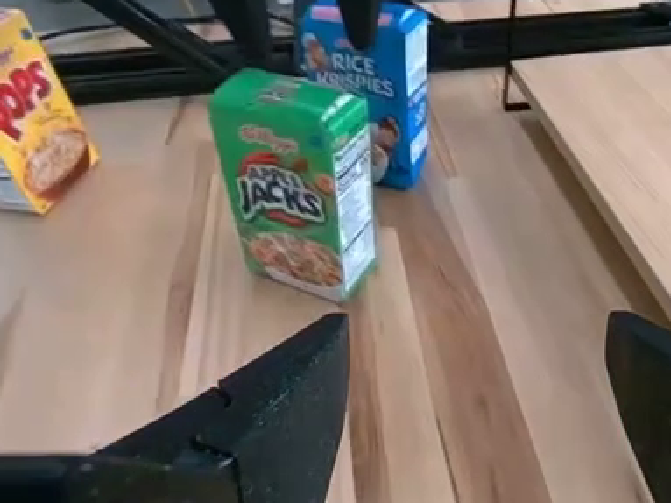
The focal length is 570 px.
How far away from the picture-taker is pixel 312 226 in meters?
0.316

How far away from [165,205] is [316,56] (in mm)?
157

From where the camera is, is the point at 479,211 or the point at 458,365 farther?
the point at 479,211

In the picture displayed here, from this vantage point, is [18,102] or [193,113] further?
[193,113]

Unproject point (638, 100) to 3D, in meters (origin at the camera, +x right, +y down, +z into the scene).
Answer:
(0.228, -0.114, 0.392)

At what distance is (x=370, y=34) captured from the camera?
28.4 cm

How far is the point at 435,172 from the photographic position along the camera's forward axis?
1.420ft

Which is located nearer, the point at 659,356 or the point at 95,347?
the point at 659,356

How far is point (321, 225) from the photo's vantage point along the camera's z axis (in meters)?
0.312

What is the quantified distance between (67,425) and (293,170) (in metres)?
0.173

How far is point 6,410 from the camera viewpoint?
1.070 feet

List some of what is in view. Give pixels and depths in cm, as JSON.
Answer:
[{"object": "green box", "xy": [291, 184], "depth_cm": 30.4}]

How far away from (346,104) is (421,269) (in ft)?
0.414

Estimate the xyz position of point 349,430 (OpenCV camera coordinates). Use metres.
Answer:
(0.008, 0.090, 0.288)

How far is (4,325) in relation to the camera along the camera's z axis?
37.1 cm

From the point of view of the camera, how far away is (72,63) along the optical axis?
586 mm

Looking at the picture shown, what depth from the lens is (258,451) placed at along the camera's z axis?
6.5cm

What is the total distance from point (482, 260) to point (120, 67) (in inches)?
16.37
